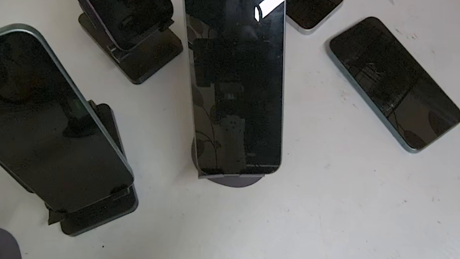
Should a planner that only sees the right half of the picture be able to grasp the phone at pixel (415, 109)?
A) yes
B) no
A)

If the image is split into two equal columns numbered 0 and 1 from the left, which holds the phone, column 0 or column 1?
A) column 0
B) column 1
B)

